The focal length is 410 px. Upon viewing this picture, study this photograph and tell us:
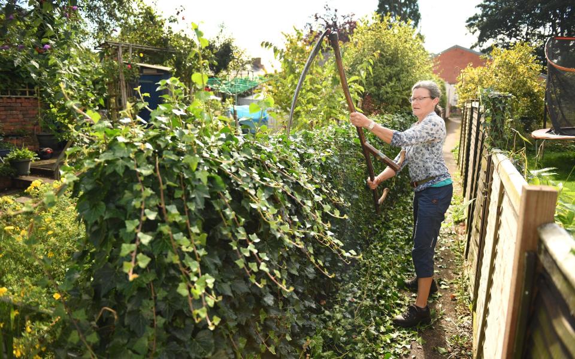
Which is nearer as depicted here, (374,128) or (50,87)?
(374,128)

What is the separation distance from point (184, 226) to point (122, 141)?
0.43 meters

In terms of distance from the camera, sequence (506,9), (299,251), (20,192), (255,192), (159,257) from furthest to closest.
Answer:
(506,9)
(20,192)
(299,251)
(255,192)
(159,257)

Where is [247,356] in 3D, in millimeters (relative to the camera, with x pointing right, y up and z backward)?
(-197, -875, -2043)

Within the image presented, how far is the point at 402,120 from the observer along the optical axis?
8.09 m

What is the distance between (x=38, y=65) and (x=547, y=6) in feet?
123

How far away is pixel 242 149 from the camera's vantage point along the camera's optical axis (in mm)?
2221

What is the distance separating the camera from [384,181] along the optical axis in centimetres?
612

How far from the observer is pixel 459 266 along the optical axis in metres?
4.92

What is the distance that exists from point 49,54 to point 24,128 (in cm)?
859

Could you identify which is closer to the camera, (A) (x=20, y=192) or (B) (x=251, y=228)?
(B) (x=251, y=228)

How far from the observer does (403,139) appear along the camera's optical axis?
3.43 metres

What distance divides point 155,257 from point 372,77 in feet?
28.4

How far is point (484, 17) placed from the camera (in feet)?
124

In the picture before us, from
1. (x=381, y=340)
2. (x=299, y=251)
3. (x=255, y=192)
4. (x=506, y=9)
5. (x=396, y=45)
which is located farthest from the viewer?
(x=506, y=9)

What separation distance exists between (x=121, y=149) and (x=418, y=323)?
3058 millimetres

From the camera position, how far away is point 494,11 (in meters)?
36.9

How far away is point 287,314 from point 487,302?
1.19 meters

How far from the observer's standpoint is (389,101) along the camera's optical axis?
31.1 feet

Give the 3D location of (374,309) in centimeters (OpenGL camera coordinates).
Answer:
(79, -118, -375)

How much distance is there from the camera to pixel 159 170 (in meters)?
1.75

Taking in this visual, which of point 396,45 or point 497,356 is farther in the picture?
point 396,45

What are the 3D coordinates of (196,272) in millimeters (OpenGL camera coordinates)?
(-374, -382, -1692)
